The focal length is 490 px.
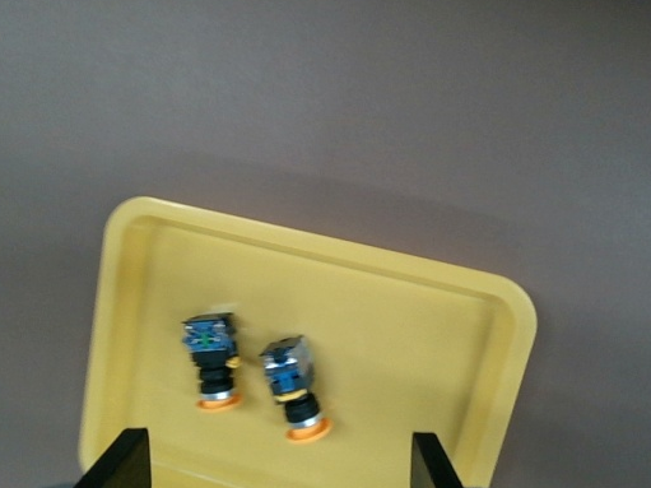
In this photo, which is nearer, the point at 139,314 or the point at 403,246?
the point at 403,246

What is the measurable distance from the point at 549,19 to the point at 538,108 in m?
0.060

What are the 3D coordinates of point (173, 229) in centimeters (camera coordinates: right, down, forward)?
(-12.6, -1.1, 40.7)

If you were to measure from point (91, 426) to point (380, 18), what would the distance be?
1.324 feet

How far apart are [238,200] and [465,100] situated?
18.8 cm

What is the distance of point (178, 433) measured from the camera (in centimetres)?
42.9

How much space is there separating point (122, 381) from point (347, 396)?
19.6 cm

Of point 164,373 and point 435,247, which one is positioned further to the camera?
point 164,373

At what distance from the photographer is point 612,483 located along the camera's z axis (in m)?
0.375

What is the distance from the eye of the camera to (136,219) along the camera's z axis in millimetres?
385

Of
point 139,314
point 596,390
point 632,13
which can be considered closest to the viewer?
point 632,13

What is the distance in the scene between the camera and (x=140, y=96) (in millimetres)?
401

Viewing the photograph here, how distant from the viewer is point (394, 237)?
1.252ft

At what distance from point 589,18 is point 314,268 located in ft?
0.858

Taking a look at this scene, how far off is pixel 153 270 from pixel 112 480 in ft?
1.020

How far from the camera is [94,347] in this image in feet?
1.313

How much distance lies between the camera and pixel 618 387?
1.204 ft

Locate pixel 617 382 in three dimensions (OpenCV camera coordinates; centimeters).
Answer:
(22.0, 10.5, 36.7)

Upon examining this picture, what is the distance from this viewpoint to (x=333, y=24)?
0.372m

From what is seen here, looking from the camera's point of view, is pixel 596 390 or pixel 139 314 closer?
pixel 596 390

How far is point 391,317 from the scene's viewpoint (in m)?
0.387

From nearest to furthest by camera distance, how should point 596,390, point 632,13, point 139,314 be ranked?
point 632,13, point 596,390, point 139,314

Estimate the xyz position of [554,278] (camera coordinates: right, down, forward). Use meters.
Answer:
(0.170, 0.026, 0.366)
